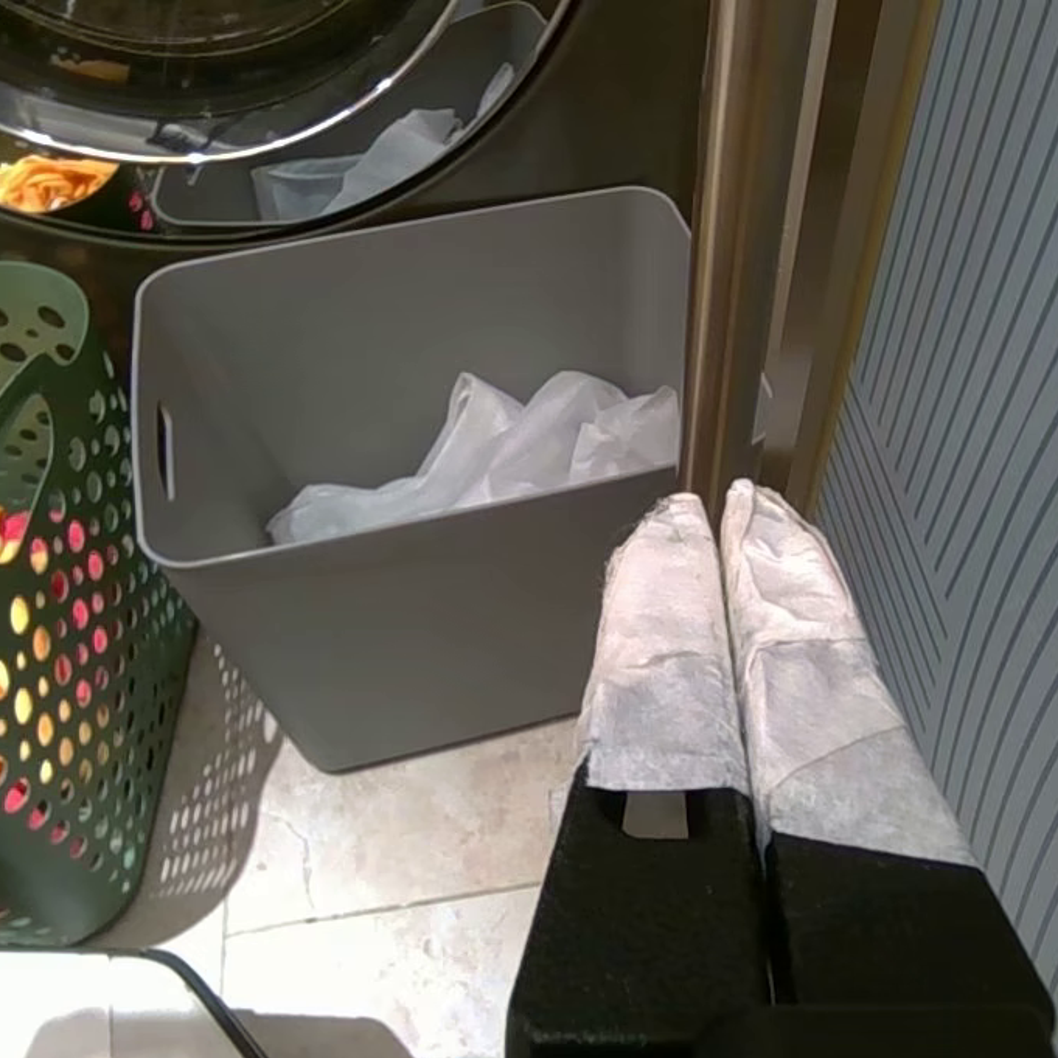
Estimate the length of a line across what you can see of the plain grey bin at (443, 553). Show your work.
Real span ≈ 37.4 cm
Edge pixels: (385, 226), (476, 738)
Span in pixels = √((476 − 385)² + (738 − 226)²) = 520 px
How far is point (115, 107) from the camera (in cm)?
61.0
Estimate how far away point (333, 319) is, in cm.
72.2
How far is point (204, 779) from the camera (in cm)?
76.4
